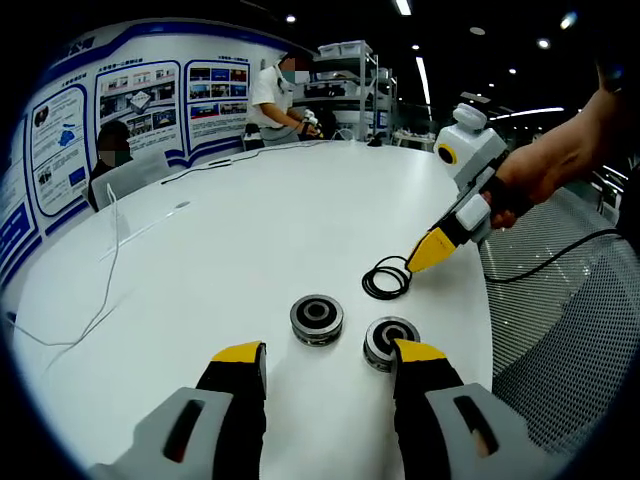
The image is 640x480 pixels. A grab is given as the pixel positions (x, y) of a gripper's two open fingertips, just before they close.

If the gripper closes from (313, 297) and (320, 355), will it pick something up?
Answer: Yes

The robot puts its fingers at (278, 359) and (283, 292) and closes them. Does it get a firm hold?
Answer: No

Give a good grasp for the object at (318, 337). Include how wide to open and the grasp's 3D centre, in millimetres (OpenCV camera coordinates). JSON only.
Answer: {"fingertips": [[278, 324], [354, 321]], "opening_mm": 64, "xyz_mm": [-7, 65, 169]}

